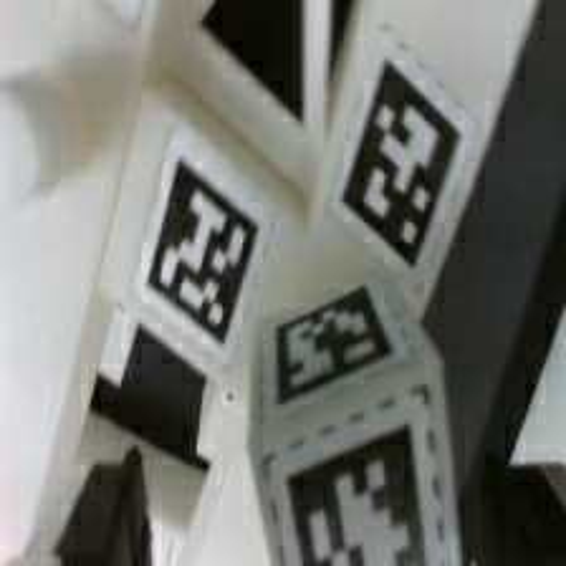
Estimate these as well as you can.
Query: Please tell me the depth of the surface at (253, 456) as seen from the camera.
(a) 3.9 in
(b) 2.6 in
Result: (b) 2.6 in
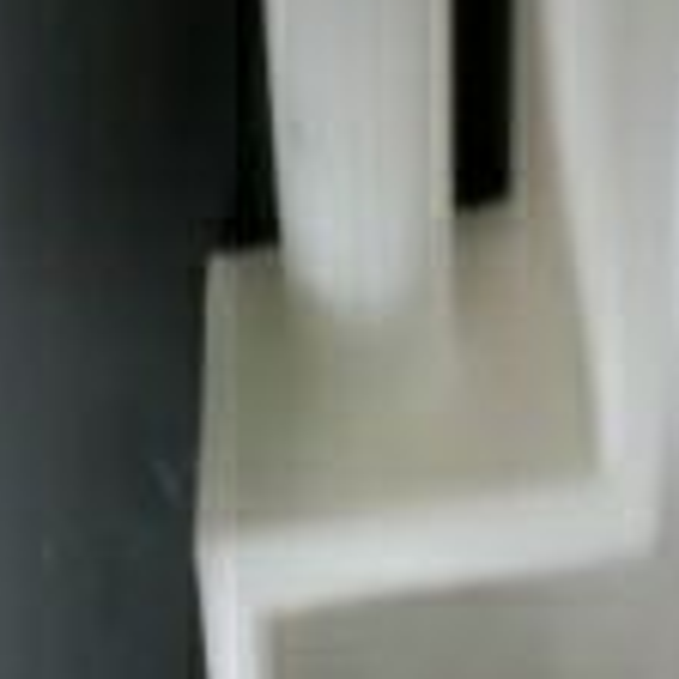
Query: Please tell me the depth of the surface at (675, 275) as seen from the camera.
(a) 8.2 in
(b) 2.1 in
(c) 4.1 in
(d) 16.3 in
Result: (c) 4.1 in
